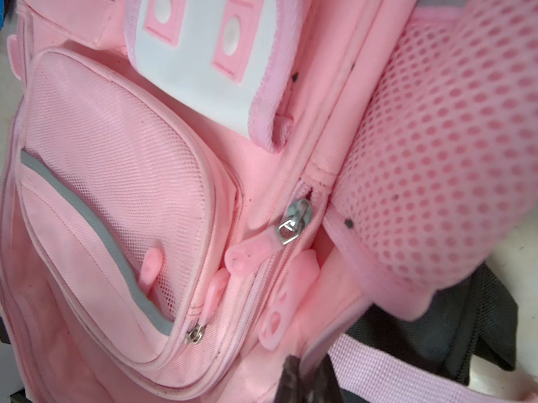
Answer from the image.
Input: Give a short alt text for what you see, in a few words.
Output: Close-up of a pink bag with zipped pockets
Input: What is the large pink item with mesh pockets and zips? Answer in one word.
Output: Backpack
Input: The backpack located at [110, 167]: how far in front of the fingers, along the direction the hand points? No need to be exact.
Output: ~95 millimetres
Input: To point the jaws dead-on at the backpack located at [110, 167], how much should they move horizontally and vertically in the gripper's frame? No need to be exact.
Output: left by 122 millimetres; up by 45 millimetres
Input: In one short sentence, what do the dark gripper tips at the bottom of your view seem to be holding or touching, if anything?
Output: They seem to be touching the edge of some pink fabric.
